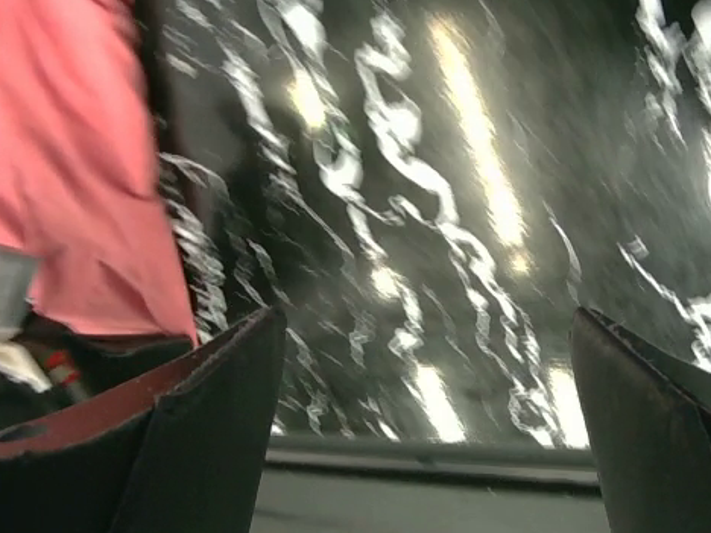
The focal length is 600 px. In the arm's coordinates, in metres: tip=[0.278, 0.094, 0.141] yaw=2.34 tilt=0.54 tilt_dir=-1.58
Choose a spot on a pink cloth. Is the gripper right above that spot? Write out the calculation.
Pink cloth: pixel (47, 131)
Spot straight below the gripper: (546, 153)
Offset right in the image ≈ -0.283 m
Offset up in the image ≈ -0.016 m (as if seen from straight overhead; perspective puts the point's pixel above the landing spot)
Image right, in the arm's axes = (cos(yaw), sin(yaw)) = (cos(2.34), sin(2.34)) = (-0.696, 0.718)
Image up, in the arm's axes = (-sin(yaw), cos(yaw)) = (-0.718, -0.696)
Move = offset right × image right + offset up × image up = -0.283 × (-0.696, 0.718) + (-0.016) × (-0.718, -0.696) = (0.208, -0.192) m
New position = tip + move = (0.278, 0.094) + (0.208, -0.192) = (0.486, -0.098) m
Distance to move = √(0.208² + (-0.192)²) = 0.283 m
Lined up (within 0.02 m)? 0.283 ≥ 0.02, so no
